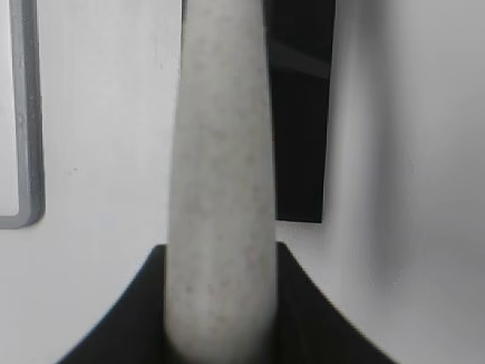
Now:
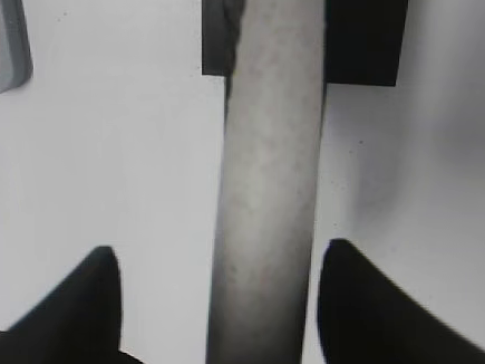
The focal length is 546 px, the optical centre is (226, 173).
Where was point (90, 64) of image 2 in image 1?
[91, 206]
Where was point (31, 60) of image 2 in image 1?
[45, 203]
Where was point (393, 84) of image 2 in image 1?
[319, 221]
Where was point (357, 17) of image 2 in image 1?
[289, 172]
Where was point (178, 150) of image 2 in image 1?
hidden
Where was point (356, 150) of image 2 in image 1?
hidden
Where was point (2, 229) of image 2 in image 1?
[0, 349]
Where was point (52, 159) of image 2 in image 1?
[52, 283]
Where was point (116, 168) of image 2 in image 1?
[104, 290]
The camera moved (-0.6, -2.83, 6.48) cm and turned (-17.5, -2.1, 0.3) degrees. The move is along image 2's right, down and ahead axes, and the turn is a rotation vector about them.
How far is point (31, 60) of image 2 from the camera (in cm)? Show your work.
Same point in image 1: (45, 203)
Lens distortion: small
Without the rotation = (45, 203) rotated by (17.5, 2.1, -0.3) degrees = (62, 35)
Parallax in x = 62 − 31 = 31 px
Pixels from centre = 62 − 226 = -164 px
Depth = (focal length × move right − pixels from centre × move ahead) / parallax = (546 × (-0.6) − (-164) × 6.48) / 31 = (-327.6 − (-1062.72)) / 31 = 735.12 / 31 = 23.7 cm
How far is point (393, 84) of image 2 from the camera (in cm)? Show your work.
Same point in image 1: (319, 221)
Lens distortion: small
Without the rotation = (319, 221) rotated by (17.5, 2.1, -0.3) degrees = (342, 51)
Parallax in x = 342 − 393 = -51 px
Pixels from centre = 342 − 226 = 116 px
Depth = (focal length × move right − pixels from centre × move ahead) / parallax = (546 × (-0.6) − 116 × 6.48) / (-51) = (-327.6 − 751.68) / (-51) = -1079.28 / (-51) = 21.2 cm
